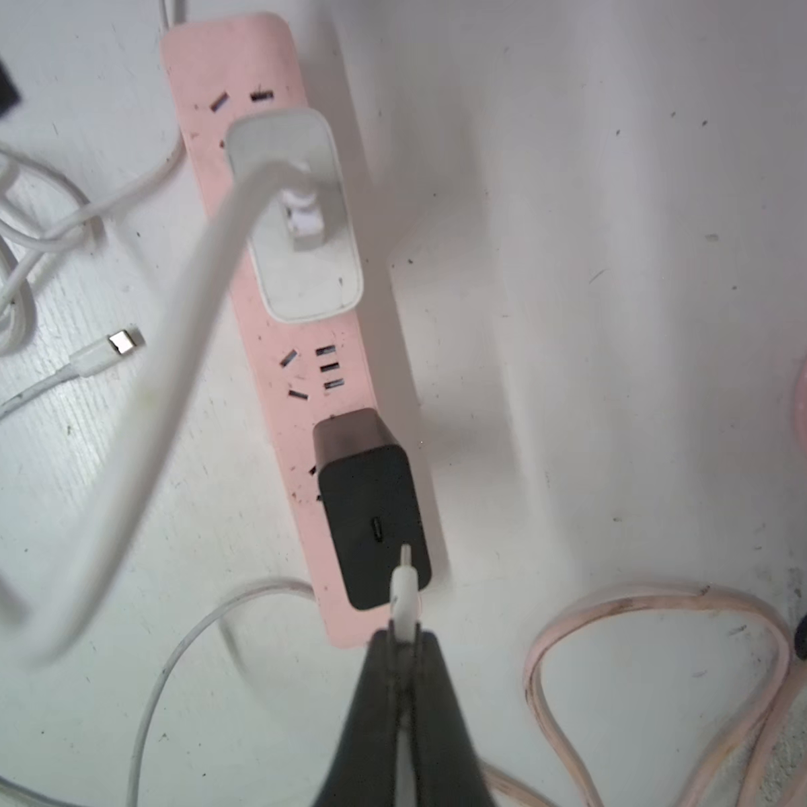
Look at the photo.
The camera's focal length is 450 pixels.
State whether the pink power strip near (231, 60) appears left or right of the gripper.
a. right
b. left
b.
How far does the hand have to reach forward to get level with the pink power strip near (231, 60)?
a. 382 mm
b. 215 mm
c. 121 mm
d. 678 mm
c.
